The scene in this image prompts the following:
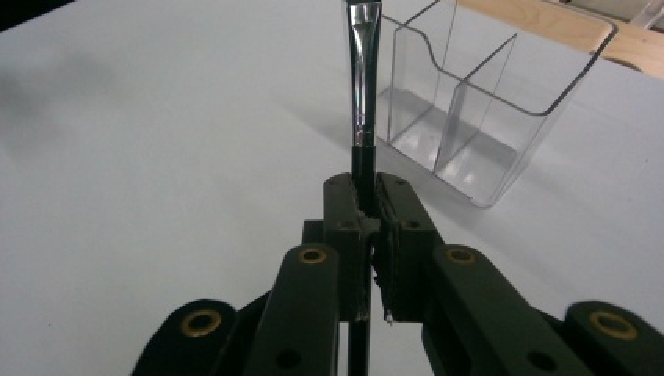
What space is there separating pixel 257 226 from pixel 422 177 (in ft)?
0.393

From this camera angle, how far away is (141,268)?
22.3 centimetres

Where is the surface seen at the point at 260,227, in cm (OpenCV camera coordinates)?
(-4.8, 2.7, 23.1)

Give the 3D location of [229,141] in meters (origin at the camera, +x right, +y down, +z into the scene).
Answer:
(-0.083, -0.037, 0.277)

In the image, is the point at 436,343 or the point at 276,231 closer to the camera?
the point at 436,343

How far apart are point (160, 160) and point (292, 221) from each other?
0.415ft

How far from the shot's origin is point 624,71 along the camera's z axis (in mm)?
280

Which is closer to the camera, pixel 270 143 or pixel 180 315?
pixel 180 315

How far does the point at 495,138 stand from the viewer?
0.574ft

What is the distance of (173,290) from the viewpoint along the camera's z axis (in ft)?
0.698

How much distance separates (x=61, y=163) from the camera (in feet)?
0.923

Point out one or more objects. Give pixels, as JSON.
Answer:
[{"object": "brush", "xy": [360, 118]}, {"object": "clear organizer", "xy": [486, 101]}]

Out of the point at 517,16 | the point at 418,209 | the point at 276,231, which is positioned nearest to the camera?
the point at 418,209

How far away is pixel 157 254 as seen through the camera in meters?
0.227

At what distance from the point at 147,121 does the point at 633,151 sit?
15.02 inches

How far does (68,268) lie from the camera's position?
0.747 ft

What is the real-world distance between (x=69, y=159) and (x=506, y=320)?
34.1 centimetres

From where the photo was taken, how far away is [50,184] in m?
0.270
